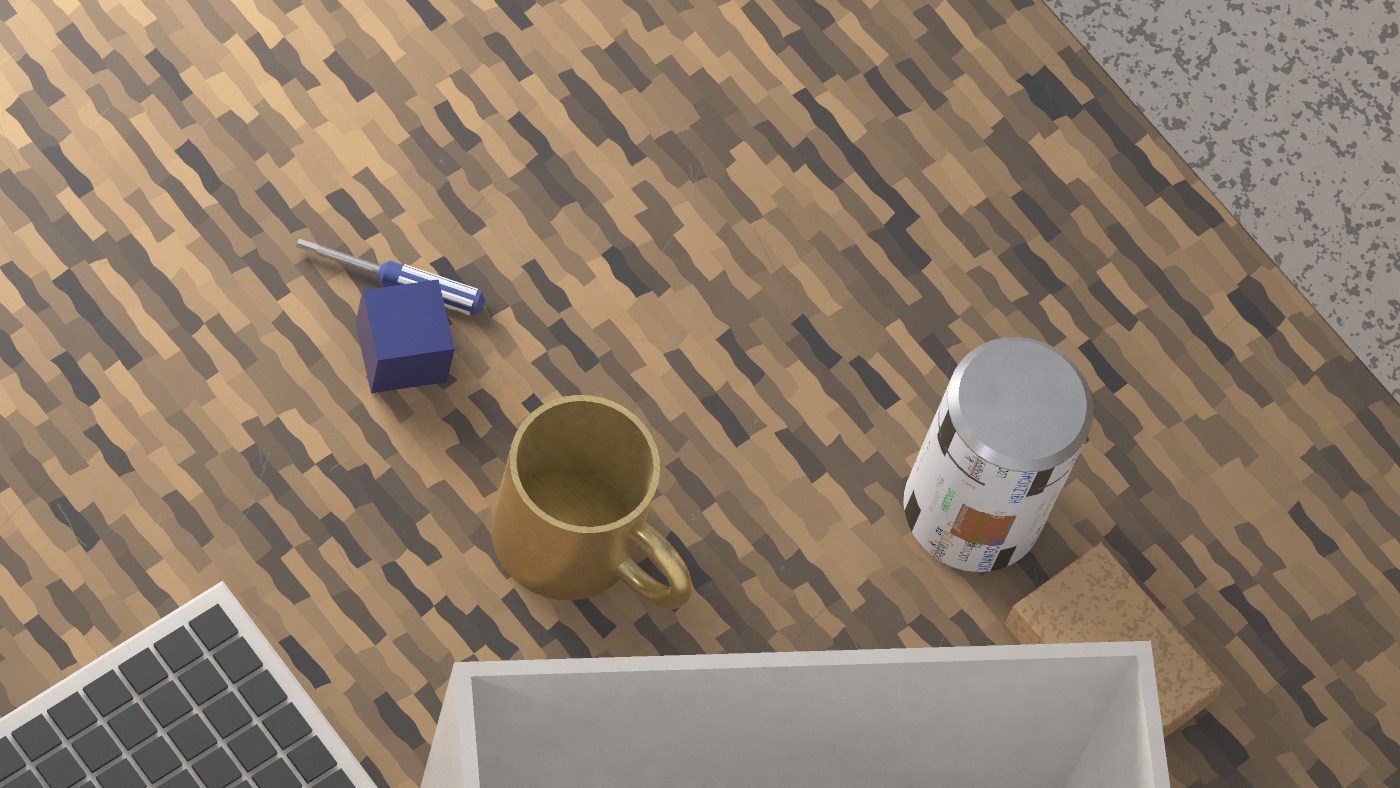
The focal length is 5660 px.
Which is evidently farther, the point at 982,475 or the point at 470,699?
the point at 982,475

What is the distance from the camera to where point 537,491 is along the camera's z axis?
259.0 cm

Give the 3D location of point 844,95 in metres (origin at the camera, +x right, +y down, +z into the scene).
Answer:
(0.069, -0.143, 2.706)

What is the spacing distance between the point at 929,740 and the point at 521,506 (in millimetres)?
209

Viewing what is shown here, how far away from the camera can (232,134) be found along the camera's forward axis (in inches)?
104.34

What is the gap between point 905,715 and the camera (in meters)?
2.455

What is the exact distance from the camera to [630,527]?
2.519 metres

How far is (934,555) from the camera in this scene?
2.602 meters

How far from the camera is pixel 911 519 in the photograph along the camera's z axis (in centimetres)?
260.2

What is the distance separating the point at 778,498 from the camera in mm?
2611

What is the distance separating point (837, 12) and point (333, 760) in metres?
0.469

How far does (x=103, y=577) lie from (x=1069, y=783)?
445 mm

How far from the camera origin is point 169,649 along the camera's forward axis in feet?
8.261

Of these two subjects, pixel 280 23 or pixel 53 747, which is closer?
pixel 53 747

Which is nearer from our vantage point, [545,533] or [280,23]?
[545,533]

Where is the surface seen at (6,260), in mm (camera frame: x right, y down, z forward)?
(-320, -62, 2606)

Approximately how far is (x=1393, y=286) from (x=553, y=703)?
1.331 m
